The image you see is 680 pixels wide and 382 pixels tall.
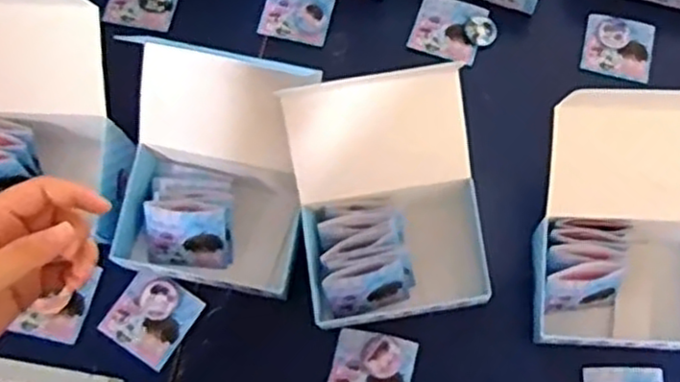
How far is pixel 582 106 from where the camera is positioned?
539 mm

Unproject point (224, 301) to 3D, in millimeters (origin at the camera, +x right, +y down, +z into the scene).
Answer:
(-101, 98, 664)

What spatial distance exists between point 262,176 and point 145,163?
0.332ft

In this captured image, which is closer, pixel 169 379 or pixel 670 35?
pixel 169 379

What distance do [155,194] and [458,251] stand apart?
27.2 centimetres

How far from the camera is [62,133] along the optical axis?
2.222 feet

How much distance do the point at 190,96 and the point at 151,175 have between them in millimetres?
97

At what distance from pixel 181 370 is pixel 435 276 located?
0.24 meters

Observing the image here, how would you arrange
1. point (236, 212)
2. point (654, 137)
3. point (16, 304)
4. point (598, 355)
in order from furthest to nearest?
point (236, 212) → point (598, 355) → point (654, 137) → point (16, 304)

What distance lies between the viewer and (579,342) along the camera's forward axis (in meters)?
0.59

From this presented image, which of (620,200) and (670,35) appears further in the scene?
(670,35)

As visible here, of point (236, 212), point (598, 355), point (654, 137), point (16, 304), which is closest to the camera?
point (16, 304)

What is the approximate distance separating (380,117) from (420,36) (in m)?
0.17

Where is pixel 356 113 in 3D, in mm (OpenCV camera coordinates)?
(14, -63, 569)

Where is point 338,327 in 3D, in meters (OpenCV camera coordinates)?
(0.001, 0.117, 0.629)

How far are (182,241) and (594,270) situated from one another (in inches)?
13.82

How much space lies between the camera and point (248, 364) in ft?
2.14

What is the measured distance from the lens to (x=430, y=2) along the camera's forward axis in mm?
718

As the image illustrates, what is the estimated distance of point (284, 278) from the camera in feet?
2.03

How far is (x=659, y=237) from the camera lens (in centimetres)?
62.9

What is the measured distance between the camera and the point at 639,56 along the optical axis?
675mm

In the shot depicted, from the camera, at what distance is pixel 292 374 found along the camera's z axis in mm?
644

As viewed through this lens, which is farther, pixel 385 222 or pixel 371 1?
pixel 371 1
